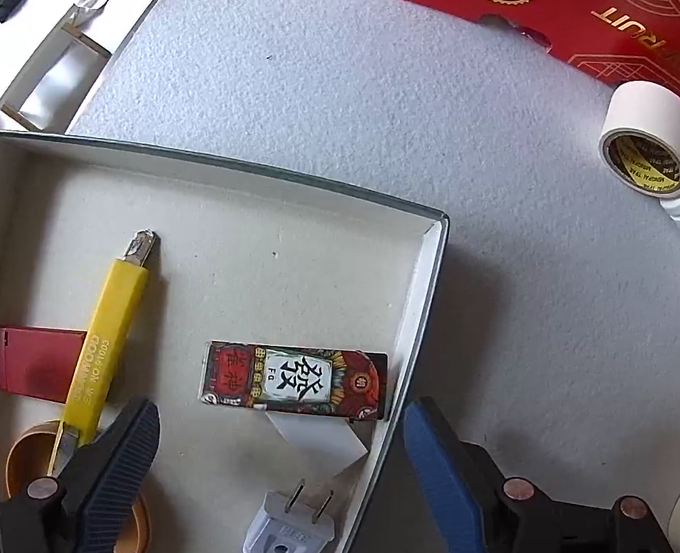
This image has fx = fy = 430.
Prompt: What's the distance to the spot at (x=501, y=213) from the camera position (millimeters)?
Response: Close to 178 millimeters.

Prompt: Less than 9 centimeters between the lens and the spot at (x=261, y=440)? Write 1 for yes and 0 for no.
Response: 0

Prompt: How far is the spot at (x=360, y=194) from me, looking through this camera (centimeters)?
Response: Somewhere near 14.3 centimeters.

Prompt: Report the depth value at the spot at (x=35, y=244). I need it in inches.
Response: That's 6.7 inches.

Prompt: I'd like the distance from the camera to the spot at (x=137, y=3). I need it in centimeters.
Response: I'd estimate 75.5 centimeters.

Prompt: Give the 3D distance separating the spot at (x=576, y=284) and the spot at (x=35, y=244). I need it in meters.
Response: It's about 0.261 meters.

